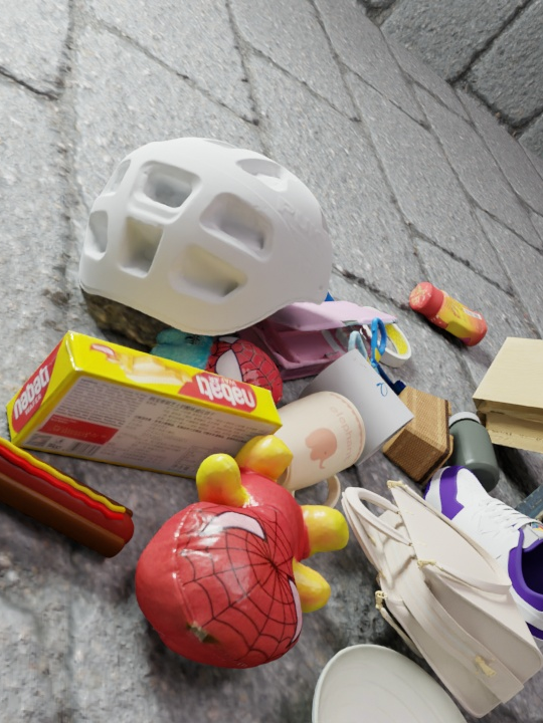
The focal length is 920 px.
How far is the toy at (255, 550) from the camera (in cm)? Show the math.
Endpoints: (292, 455), (165, 644)
Physical size: about 17.3 cm
Size in pixels = sqrt((292 - 165)^2 + (644 - 455)^2) = 228 px
Depth = focal length * physical size / size in pixels = 920 * 17.3 / 228 = 69.8 cm
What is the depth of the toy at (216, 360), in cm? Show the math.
Endpoints: (157, 334), (283, 381)
Physical size: about 12.9 cm
Size in pixels = sqrt((283 - 157)^2 + (381 - 334)^2) = 134 px
Depth = focal length * physical size / size in pixels = 920 * 12.9 / 134 = 88.6 cm
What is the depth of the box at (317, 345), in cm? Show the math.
Endpoints: (283, 379), (393, 316)
Physical size: about 14.9 cm
Size in pixels = sqrt((393 - 283)^2 + (379 - 316)^2) = 127 px
Depth = focal length * physical size / size in pixels = 920 * 14.9 / 127 = 107.9 cm
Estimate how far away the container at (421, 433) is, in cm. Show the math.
Endpoints: (440, 397), (414, 482)
Physical size: about 10.5 cm
Size in pixels = sqrt((440 - 414)^2 + (482 - 397)^2) = 89 px
Depth = focal length * physical size / size in pixels = 920 * 10.5 / 89 = 108.5 cm
